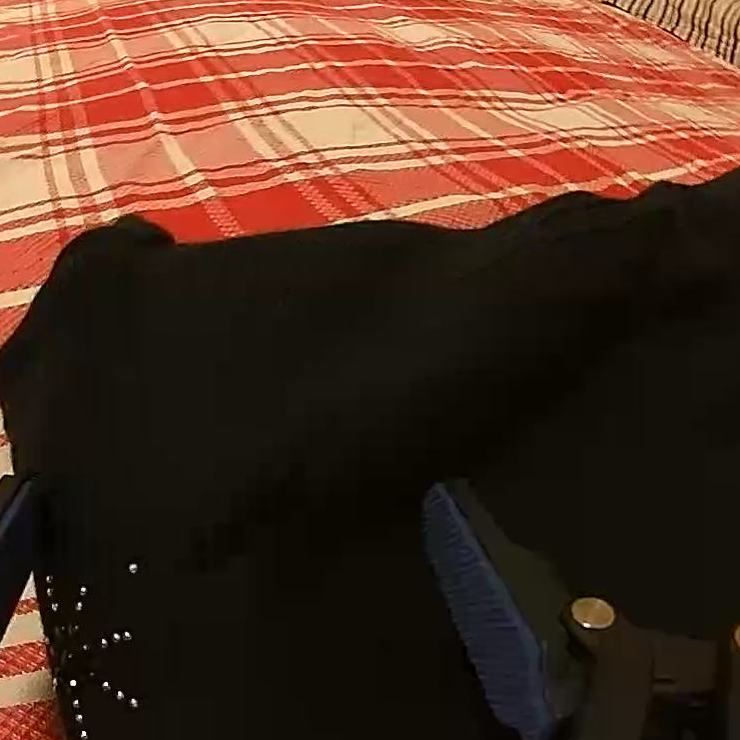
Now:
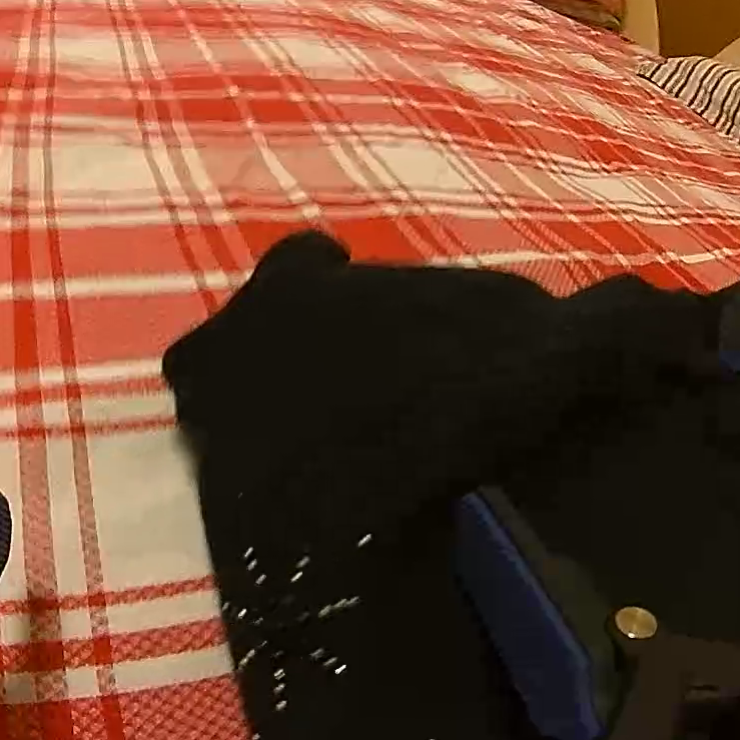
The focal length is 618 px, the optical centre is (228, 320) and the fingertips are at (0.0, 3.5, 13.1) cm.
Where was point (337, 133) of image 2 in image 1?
[248, 108]
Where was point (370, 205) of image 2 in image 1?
[272, 176]
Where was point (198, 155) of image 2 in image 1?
[96, 156]
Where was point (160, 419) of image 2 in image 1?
[4, 434]
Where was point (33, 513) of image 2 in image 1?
out of view
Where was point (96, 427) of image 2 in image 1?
out of view
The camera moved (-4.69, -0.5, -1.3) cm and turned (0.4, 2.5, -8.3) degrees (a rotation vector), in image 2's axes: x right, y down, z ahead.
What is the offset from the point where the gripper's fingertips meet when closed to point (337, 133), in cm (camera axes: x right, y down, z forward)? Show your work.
Match in image 1: (248, 108)
Lens distortion: small
With the camera's turn undone = (248, 108) rotated by (-0.4, -2.5, 8.3) degrees = (251, 116)
Shift in x = 251 − 337 = -86 px
Pixels from centre = 251 − 228 = 23 px
Depth = (focal length × move right − pixels from centre × move ahead) ÷ shift = (618 × (-4.69) − 23 × (-1.3)) ÷ (-86) = (-2898.42 − (-29.9)) ÷ (-86) = -2868.52 ÷ (-86) = 33.4 cm
Right of the camera ≈ 6.2 cm
Down from the camera ≈ -10.6 cm
From the fingertips = (right, down, depth) − fingertips = (6.2, -10.6, 33.4) − (0.0, 3.5, 13.1) = (6.2, -14.1, 20.3) cm
Between the fingers? no
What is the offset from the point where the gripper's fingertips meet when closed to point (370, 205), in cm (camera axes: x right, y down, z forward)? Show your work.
Match in image 1: (272, 176)
Lens distortion: small
With the camera's turn undone = (272, 176) rotated by (-0.4, -2.5, 8.3) degrees = (265, 187)
Shift in x = 265 − 370 = -105 px
Pixels from centre = 265 − 228 = 37 px
Depth = (focal length × move right − pixels from centre × move ahead) ÷ shift = (618 × (-4.69) − 37 × (-1.3)) ÷ (-105) = (-2898.42 − (-48.1)) ÷ (-105) = -2850.32 ÷ (-105) = 27.1 cm
Right of the camera ≈ 6.4 cm
Down from the camera ≈ -5.2 cm
From the fingertips = (right, down, depth) − fingertips = (6.4, -5.2, 27.1) − (0.0, 3.5, 13.1) = (6.4, -8.7, 14.0) cm
Between the fingers? no
